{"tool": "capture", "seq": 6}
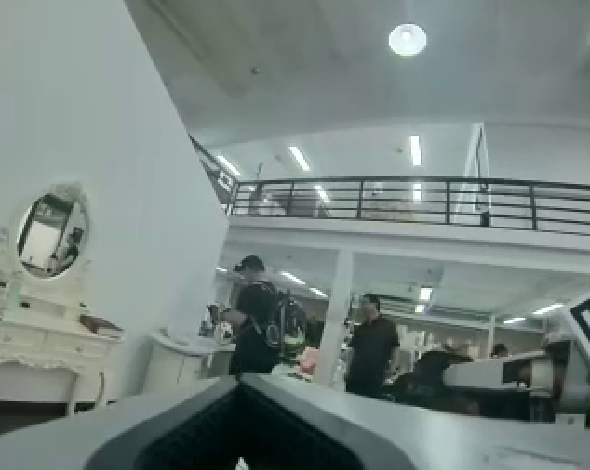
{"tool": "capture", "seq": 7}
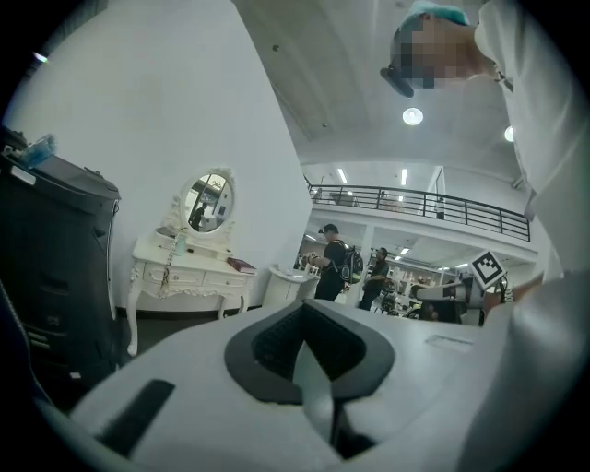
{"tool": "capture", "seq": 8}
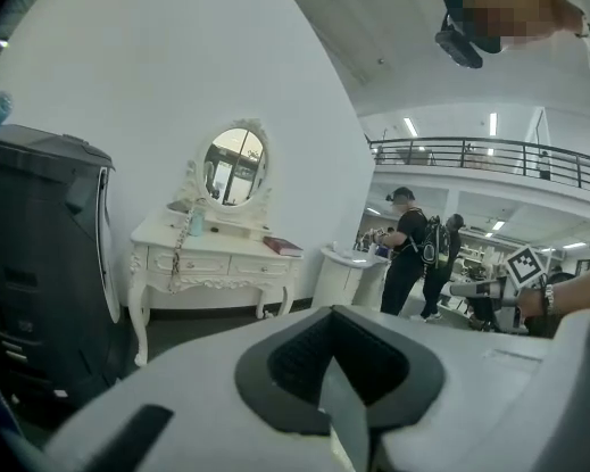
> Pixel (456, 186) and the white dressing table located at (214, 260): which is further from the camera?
pixel (456, 186)
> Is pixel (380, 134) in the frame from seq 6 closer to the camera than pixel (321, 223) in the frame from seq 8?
no
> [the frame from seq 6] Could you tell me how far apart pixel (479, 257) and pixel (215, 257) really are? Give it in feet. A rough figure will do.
11
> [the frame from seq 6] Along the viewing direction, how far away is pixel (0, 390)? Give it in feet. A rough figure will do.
3
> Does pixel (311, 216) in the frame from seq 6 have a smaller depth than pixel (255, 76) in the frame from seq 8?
no
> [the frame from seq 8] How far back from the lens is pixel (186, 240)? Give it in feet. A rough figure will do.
3
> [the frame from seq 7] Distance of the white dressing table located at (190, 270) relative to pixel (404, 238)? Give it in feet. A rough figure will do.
17
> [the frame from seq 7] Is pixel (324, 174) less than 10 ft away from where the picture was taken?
no
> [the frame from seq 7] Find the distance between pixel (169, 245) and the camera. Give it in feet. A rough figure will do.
3
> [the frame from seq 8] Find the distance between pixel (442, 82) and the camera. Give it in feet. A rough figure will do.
8
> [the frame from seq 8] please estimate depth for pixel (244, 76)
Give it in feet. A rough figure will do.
3
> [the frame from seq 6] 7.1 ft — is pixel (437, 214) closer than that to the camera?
no
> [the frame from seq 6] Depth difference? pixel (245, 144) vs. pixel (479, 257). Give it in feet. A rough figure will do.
9
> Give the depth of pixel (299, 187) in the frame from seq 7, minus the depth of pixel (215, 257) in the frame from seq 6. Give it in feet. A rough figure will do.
-2
